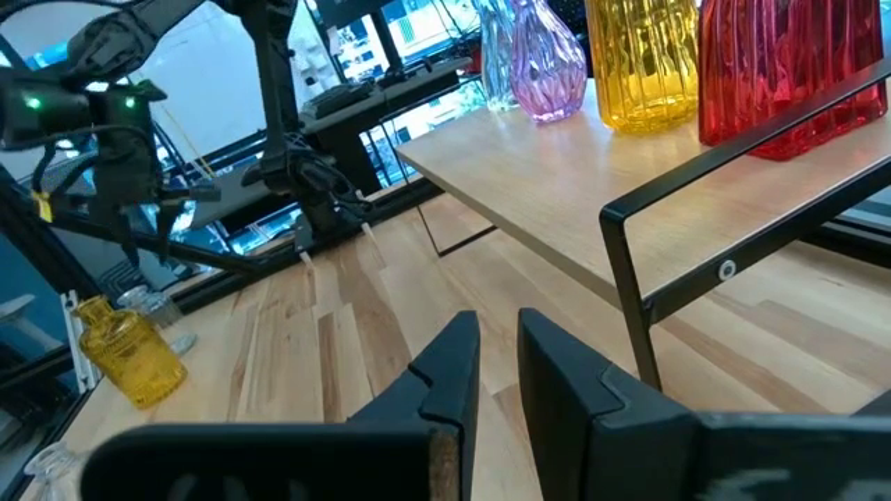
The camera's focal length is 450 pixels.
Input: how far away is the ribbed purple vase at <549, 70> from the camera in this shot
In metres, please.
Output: 0.351
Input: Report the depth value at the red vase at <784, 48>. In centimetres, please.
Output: 18.7
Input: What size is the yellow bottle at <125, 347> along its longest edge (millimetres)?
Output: 132
